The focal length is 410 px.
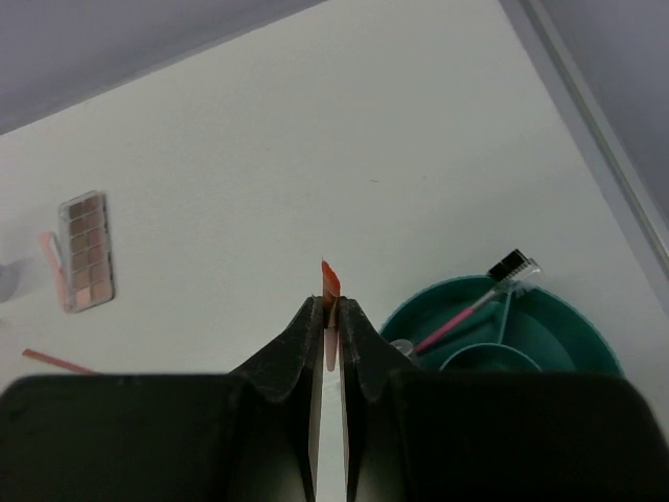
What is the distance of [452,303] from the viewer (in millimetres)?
284

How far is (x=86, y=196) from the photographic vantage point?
1.526ft

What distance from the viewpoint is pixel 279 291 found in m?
0.384

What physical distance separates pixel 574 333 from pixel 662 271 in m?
0.141

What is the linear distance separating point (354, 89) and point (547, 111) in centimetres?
18.6

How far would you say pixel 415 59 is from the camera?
42.2cm

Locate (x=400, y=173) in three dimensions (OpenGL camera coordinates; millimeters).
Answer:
(66, 72, -390)

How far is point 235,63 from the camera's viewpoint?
0.476 meters

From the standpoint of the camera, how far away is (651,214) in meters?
0.348

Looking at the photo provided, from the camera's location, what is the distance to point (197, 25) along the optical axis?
500 millimetres

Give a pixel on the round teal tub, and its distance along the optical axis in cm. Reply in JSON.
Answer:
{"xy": [564, 319], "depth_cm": 25.6}

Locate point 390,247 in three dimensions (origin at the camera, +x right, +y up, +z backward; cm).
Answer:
(5.4, 0.2, -37.2)

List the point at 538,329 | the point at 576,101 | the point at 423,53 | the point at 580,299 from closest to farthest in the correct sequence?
the point at 538,329 < the point at 580,299 < the point at 576,101 < the point at 423,53

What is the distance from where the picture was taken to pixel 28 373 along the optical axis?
421 millimetres

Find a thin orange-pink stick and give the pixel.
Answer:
(329, 282)

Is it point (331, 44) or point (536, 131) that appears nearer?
point (536, 131)

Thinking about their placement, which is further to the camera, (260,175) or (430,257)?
(260,175)

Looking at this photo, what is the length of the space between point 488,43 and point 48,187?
520 millimetres

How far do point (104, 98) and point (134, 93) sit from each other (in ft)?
0.147
